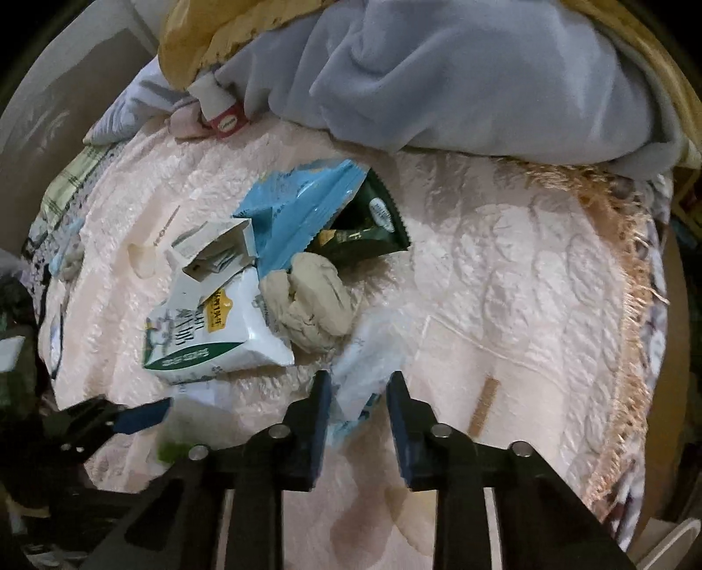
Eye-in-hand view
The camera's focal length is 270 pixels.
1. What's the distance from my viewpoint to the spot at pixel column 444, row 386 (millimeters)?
That's 131 millimeters.
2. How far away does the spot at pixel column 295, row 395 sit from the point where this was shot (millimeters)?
That's 159 millimeters.
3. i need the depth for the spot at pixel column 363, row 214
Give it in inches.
5.7 inches or so.
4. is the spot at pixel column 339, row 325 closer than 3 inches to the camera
no
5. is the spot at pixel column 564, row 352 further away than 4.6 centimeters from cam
yes
